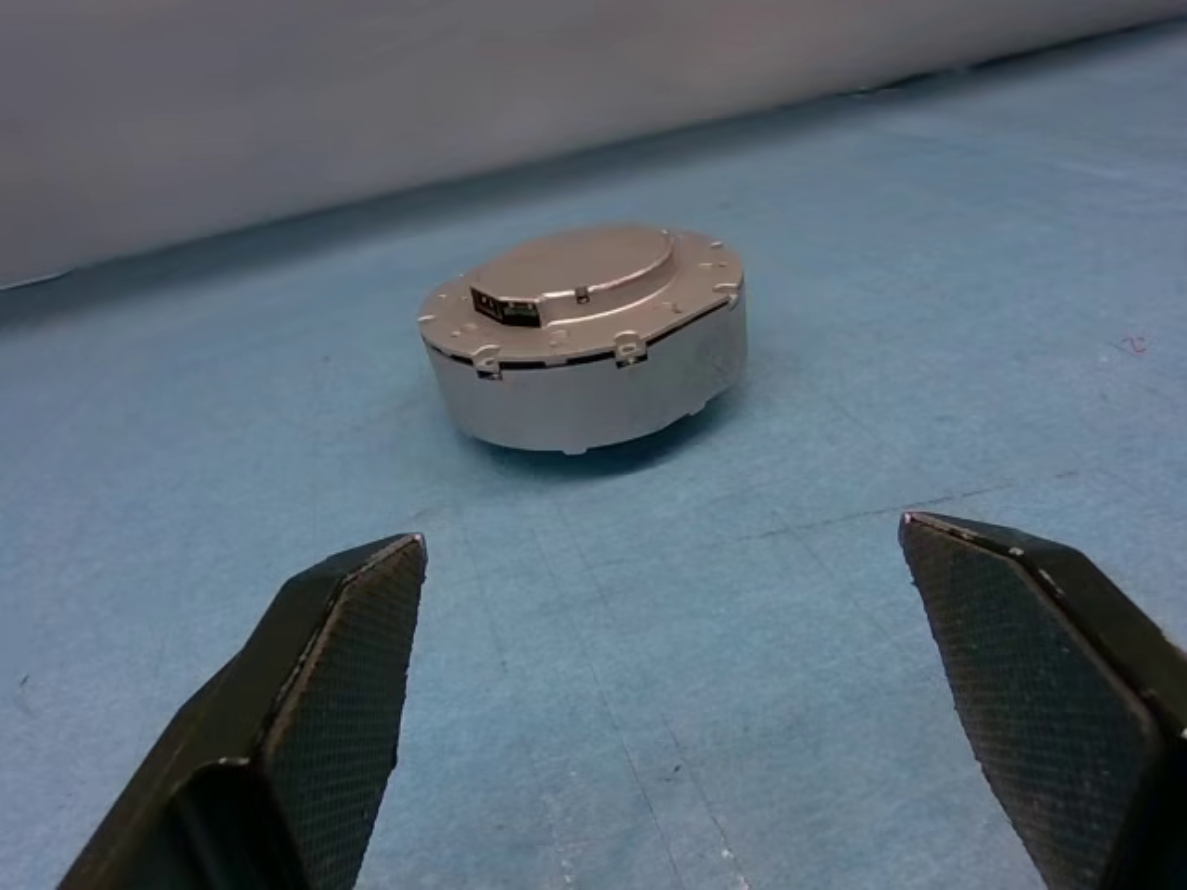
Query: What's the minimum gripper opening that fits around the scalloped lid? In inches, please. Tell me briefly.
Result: Maybe 3.4 inches.
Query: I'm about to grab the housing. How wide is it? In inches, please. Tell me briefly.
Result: About 3.5 inches across.
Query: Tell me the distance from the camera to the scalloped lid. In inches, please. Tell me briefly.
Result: Around 7.7 inches.
